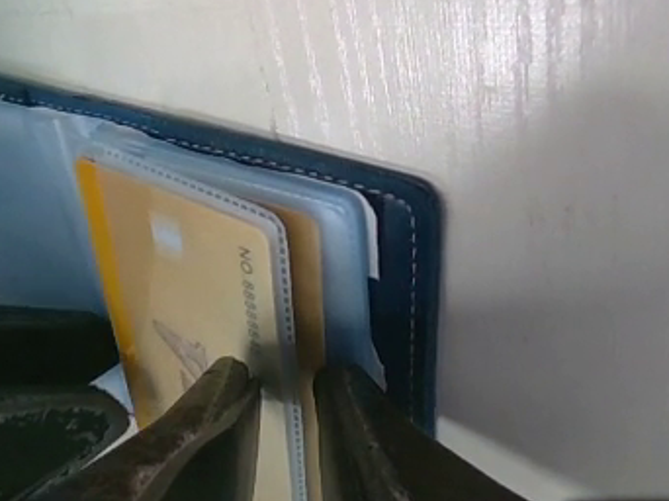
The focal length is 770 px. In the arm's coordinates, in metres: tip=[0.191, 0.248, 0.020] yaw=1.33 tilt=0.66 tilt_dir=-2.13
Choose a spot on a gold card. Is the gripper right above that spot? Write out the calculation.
Gold card: pixel (192, 257)
Where the gripper would land: (289, 372)
Offset right in the image ≈ -0.024 m
Offset up in the image ≈ 0.017 m
Image right, in the arm's axes = (cos(yaw), sin(yaw)) = (cos(1.33), sin(1.33)) = (0.238, 0.971)
Image up, in the arm's axes = (-sin(yaw), cos(yaw)) = (-0.971, 0.238)
Move = offset right × image right + offset up × image up = -0.024 × (0.238, 0.971) + 0.017 × (-0.971, 0.238) = (-0.022, -0.019) m
Target = tip + move = (0.191, 0.248) + (-0.022, -0.019) = (0.169, 0.229) m
Length of the move = √((-0.022)² + (-0.019)²) = 0.029 m
Lined up (within 0.02 m)? 0.029 ≥ 0.02, so no
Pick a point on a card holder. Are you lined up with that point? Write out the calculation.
Card holder: pixel (405, 300)
Where the gripper would land: (289, 372)
Offset right in the image ≈ 0.019 m
Offset up in the image ≈ 0.023 m
Image right, in the arm's axes = (cos(yaw), sin(yaw)) = (cos(1.33), sin(1.33)) = (0.238, 0.971)
Image up, in the arm's axes = (-sin(yaw), cos(yaw)) = (-0.971, 0.238)
Move = offset right × image right + offset up × image up = 0.019 × (0.238, 0.971) + 0.023 × (-0.971, 0.238) = (-0.018, 0.024) m
Target = tip + move = (0.191, 0.248) + (-0.018, 0.024) = (0.173, 0.272) m
Length of the move = √((-0.018)² + 0.024²) = 0.030 m
Lined up (within 0.02 m)? 0.030 ≥ 0.02, so no
